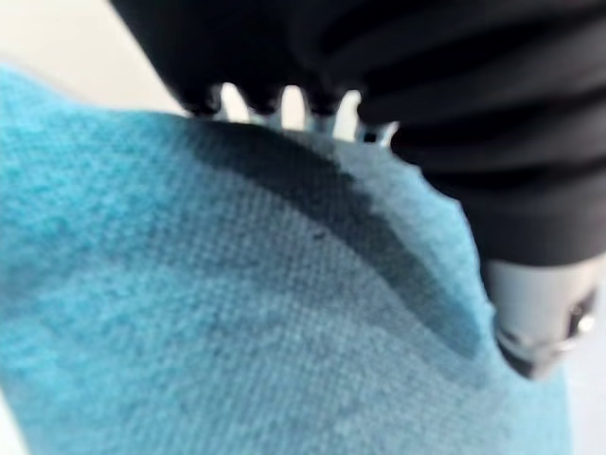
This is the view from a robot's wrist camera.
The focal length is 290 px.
[INFO] point (x=152, y=148) depth from viewpoint: 8.4 cm
[INFO] point (x=436, y=287) depth from viewpoint: 10.8 cm
[INFO] point (x=320, y=289) depth from viewpoint: 8.9 cm
[INFO] point (x=553, y=409) depth from viewpoint: 12.8 cm
[INFO] point (x=429, y=271) depth from viewpoint: 10.9 cm
[INFO] point (x=204, y=421) depth from viewpoint: 6.8 cm
[INFO] depth reading for point (x=164, y=320): 7.3 cm
